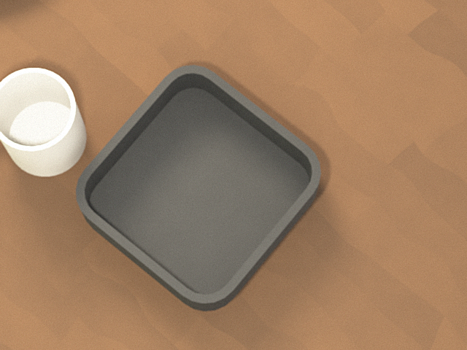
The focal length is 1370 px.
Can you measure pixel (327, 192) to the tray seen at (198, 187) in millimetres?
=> 109
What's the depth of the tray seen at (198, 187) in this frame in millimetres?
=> 1153
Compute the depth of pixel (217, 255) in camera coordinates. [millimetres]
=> 1139
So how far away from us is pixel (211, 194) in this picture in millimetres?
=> 1152
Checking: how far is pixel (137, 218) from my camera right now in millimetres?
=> 1147
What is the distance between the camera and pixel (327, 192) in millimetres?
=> 1155
